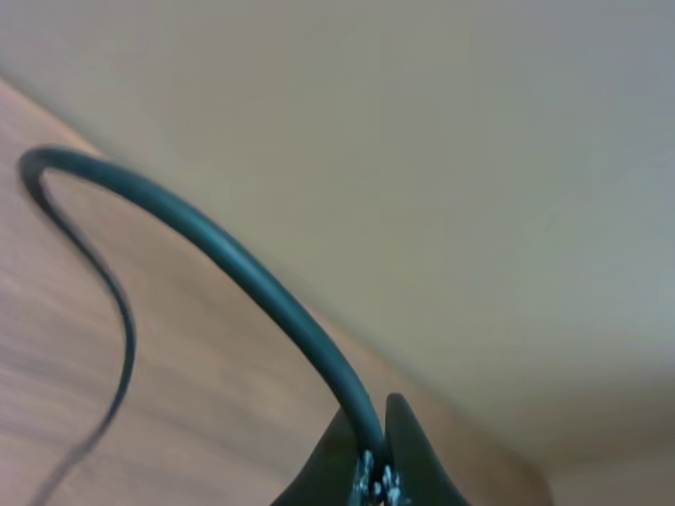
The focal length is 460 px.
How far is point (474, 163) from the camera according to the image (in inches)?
19.15

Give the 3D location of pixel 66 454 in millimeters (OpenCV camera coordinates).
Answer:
(-200, 150, 356)

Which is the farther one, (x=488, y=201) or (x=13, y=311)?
(x=488, y=201)

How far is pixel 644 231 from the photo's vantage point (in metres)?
0.520

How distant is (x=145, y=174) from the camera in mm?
545

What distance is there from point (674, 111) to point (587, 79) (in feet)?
0.326

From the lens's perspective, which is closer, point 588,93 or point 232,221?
point 588,93

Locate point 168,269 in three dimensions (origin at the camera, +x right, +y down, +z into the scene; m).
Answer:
(-0.178, 0.017, 0.501)

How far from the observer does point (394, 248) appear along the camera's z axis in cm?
58.7

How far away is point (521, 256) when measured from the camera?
1.879 feet

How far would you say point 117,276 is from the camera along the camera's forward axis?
0.456 meters

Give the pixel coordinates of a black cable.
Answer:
(211, 241)

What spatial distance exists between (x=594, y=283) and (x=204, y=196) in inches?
20.45

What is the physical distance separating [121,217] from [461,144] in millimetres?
361

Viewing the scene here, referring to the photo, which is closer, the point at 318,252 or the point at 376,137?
the point at 376,137

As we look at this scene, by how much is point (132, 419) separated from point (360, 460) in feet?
1.289

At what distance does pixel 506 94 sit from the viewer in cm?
42.8

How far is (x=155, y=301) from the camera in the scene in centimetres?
47.2
